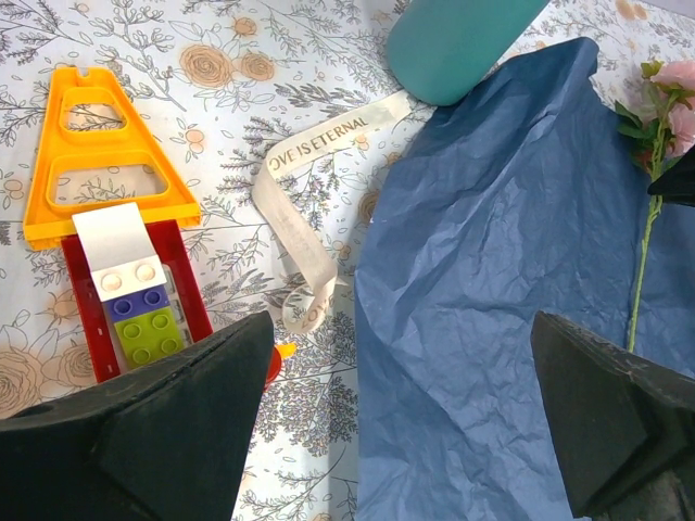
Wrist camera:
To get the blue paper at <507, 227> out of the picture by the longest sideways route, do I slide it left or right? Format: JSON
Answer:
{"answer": "left"}
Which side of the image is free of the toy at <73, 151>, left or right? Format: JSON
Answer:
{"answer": "right"}
